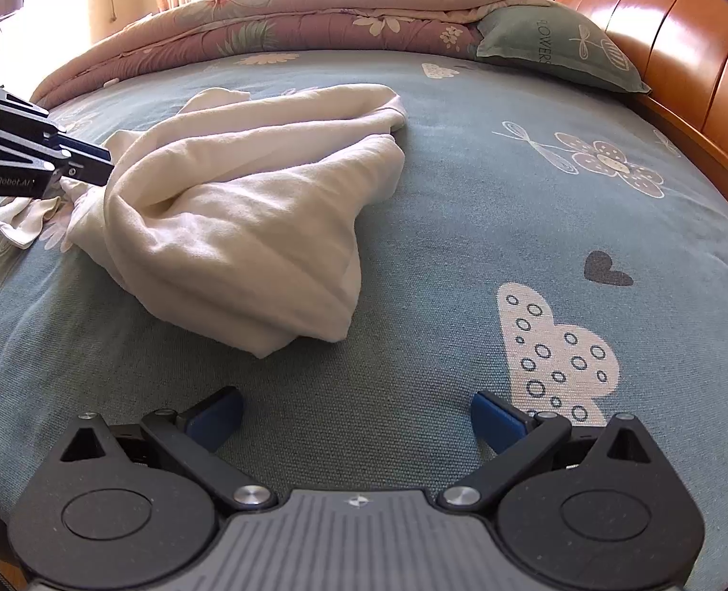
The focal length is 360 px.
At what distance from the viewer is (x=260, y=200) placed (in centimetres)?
12.5

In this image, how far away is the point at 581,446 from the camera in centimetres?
7.5

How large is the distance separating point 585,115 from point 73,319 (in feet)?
2.387

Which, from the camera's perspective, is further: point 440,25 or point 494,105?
point 440,25

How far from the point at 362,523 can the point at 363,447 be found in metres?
0.088

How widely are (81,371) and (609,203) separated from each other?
42.5cm

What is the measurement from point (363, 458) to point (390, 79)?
544mm

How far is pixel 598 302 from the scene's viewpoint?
18.5cm

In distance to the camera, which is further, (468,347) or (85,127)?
(85,127)

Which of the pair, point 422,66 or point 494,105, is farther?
point 422,66

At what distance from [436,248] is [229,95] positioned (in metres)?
0.321

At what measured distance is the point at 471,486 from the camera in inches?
2.36

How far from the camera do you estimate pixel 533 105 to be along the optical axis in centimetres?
46.0

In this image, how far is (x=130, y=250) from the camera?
0.092 metres

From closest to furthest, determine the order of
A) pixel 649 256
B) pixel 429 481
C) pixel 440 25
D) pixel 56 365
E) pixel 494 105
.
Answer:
pixel 429 481 → pixel 56 365 → pixel 649 256 → pixel 494 105 → pixel 440 25

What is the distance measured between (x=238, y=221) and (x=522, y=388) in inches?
5.58

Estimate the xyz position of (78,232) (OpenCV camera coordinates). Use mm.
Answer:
(-151, -36, 141)

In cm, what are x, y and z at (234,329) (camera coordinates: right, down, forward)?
(-4.4, 1.1, 11.5)

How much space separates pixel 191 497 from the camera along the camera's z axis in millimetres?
51

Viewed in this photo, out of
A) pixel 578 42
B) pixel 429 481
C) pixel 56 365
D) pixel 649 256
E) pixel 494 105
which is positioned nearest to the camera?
pixel 429 481

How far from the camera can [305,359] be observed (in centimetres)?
16.0

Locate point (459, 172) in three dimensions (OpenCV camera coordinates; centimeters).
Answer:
(8.0, -10.4, 28.0)

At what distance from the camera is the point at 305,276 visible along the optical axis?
12.9 cm
